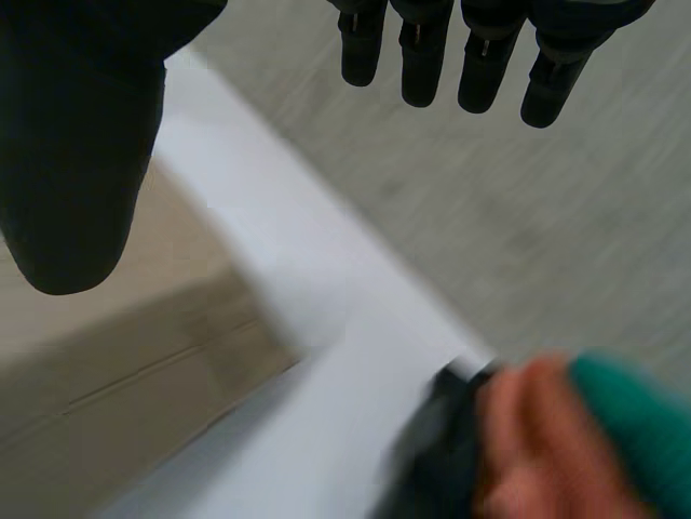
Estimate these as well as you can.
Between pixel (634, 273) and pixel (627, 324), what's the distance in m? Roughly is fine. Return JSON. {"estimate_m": 0.07}
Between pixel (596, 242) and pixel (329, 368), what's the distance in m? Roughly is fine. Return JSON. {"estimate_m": 0.40}
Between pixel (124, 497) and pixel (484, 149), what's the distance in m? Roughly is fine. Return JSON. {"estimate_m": 0.54}
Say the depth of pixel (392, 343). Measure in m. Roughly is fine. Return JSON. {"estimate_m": 0.52}
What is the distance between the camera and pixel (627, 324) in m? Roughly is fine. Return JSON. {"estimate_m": 0.56}
